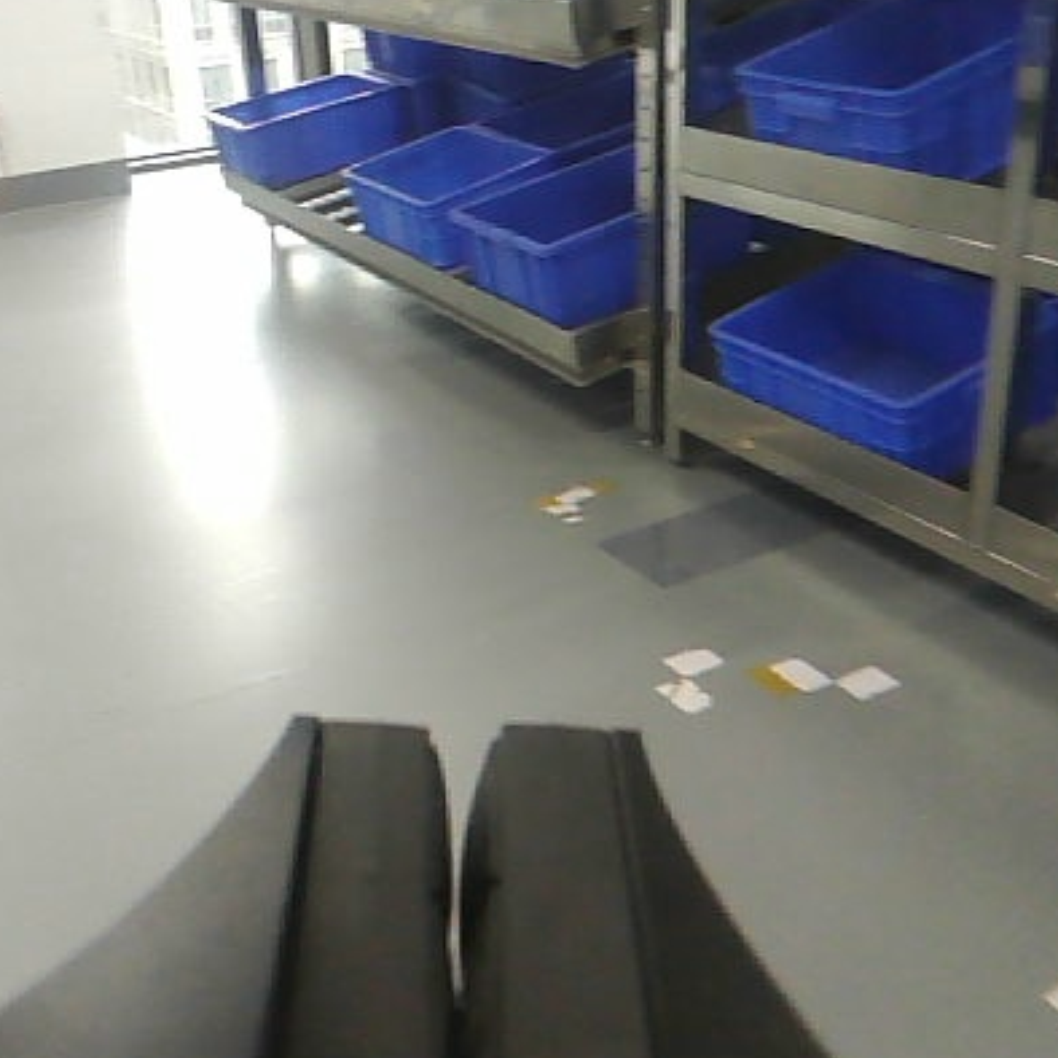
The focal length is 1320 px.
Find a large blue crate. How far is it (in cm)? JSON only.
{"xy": [302, 132], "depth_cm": 334.8}
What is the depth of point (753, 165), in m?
1.86
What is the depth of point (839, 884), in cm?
133.6
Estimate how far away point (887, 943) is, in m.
1.26
